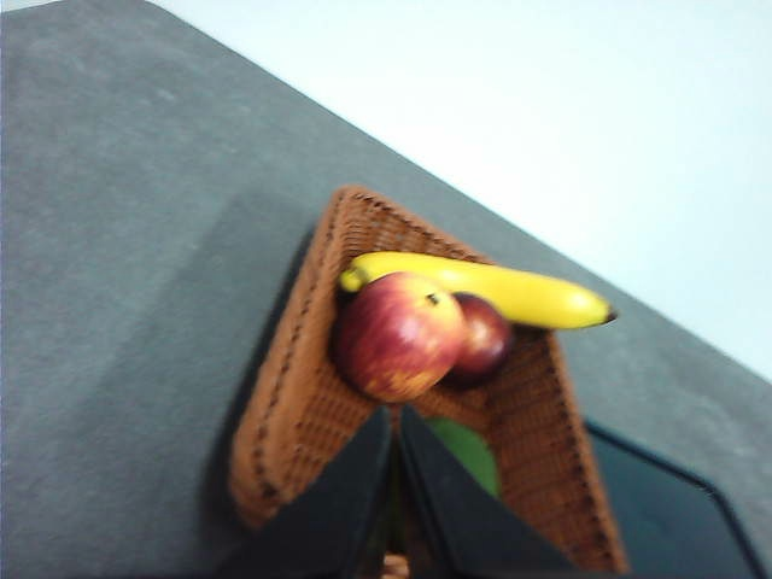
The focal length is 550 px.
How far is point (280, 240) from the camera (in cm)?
41.1
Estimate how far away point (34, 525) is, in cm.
19.4
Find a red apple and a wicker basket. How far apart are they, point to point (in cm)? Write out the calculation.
Red apple: at (398, 338), depth ≈ 29.4 cm
Wicker basket: at (304, 433), depth ≈ 28.2 cm
Gap across the image ≈ 6.8 cm
Depth gap = 29.4 - 28.2 = 1.2 cm
Distance = √(gap across the image² + depth gap²) = √(6.8² + 1.2²) = 6.9 cm
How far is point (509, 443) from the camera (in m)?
0.35
